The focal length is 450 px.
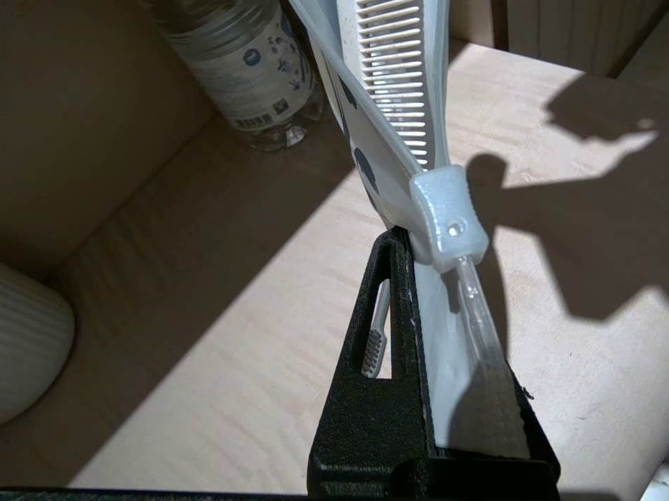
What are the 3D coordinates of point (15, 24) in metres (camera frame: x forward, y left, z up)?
(0.266, 0.176, 0.126)

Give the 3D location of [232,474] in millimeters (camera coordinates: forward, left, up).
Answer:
(217, 48, -107)

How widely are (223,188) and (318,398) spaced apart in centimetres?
17.2

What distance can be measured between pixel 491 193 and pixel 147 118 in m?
0.25

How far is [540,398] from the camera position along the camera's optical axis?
0.19 m

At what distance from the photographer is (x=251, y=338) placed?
25.3cm

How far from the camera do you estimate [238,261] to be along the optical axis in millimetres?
285

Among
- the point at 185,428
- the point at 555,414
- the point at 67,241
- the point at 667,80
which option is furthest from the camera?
the point at 667,80

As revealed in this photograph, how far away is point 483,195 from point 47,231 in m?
0.29

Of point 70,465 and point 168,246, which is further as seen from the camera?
point 168,246

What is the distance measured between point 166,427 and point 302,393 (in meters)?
0.08

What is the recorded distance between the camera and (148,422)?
24.9 cm

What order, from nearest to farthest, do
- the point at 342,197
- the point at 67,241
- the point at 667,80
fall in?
the point at 342,197 < the point at 67,241 < the point at 667,80

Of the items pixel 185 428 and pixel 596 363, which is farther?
pixel 185 428

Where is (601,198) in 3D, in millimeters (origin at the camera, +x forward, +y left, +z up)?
(221, -137, 27)

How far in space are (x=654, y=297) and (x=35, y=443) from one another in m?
0.34

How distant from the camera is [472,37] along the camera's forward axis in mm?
310

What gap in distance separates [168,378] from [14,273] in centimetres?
11.6

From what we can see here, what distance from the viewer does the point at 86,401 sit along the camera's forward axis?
271 mm

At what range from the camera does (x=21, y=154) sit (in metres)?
0.30

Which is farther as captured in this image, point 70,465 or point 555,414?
point 70,465

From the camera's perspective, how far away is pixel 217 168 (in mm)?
340

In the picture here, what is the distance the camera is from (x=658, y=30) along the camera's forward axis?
4.114ft
